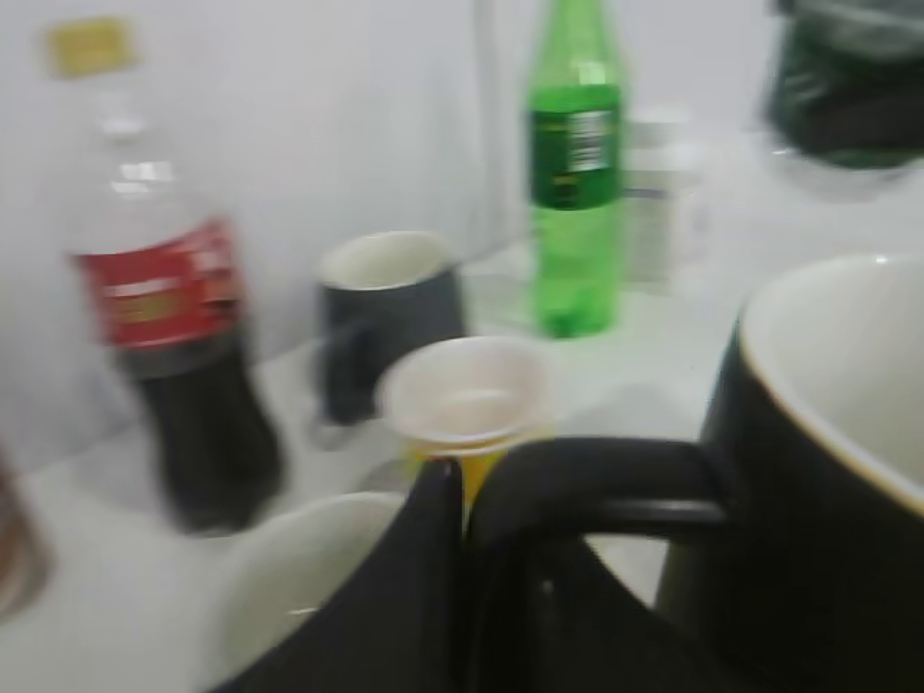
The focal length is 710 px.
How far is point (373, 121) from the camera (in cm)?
51.4
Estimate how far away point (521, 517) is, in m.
0.08
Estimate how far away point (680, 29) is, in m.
0.64
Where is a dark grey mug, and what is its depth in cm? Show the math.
Pixel: (412, 306)
Edges: (323, 333), (464, 319)
Span in pixels = sqrt((464 - 323)^2 + (333 - 319)^2) = 142 px
Real span ≈ 8.7 cm
Depth = focal length * real span / span in pixels = 710 * 8.7 / 142 = 43.5 cm
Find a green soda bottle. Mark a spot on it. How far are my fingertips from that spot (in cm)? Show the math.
Where the fingertips would meet: at (475, 509), depth ≈ 12.0 cm
Green soda bottle: at (575, 94), depth ≈ 41.7 cm
Ahead = object depth - fingertip depth = 41.7 - 12.0 = 29.7 cm
Right of the fingertips ≈ 6.4 cm
Down from the fingertips ≈ -16.5 cm
Straight-line distance = sqrt(ahead^2 + right^2 + down^2) = sqrt(29.7^2 + 6.4^2 + (-16.5)^2) = 34.6 cm
